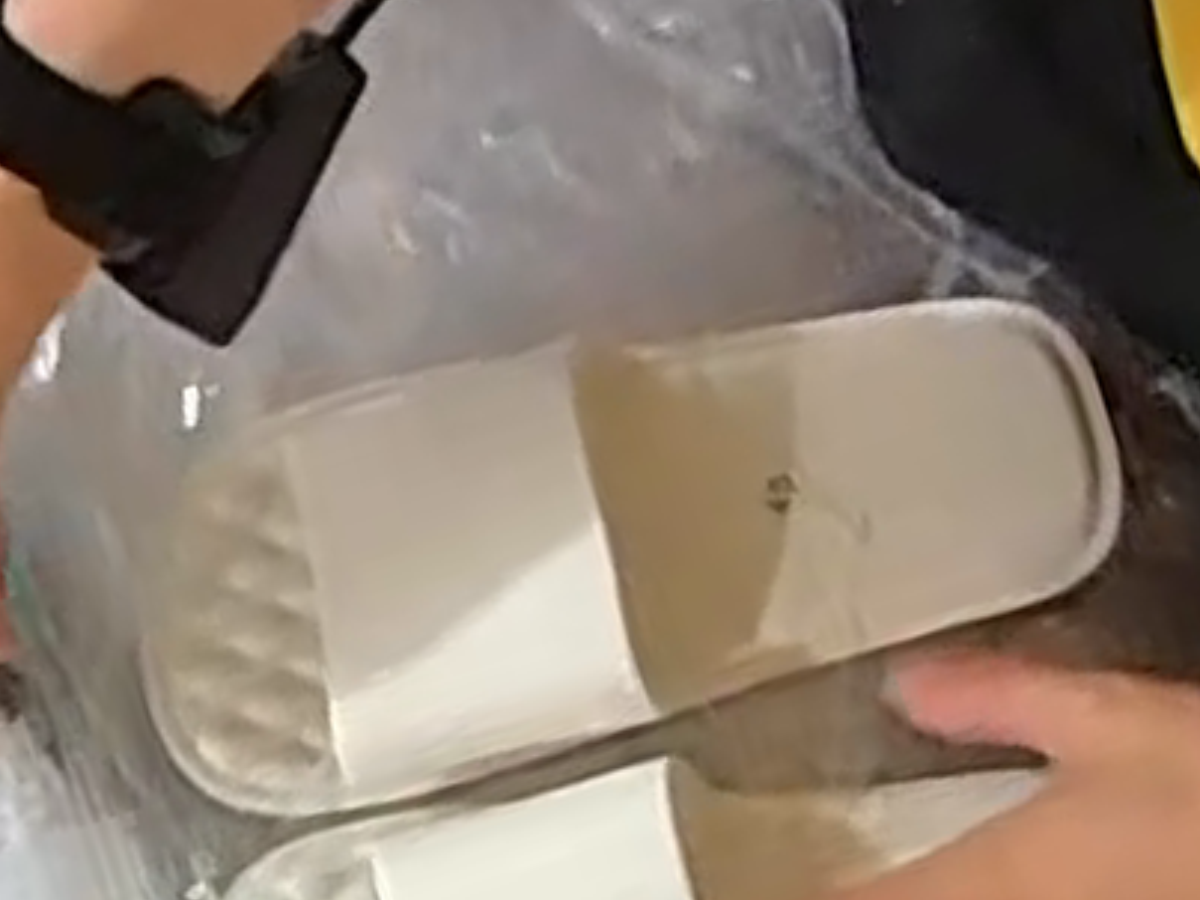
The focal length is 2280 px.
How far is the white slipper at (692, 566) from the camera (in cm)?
54.1
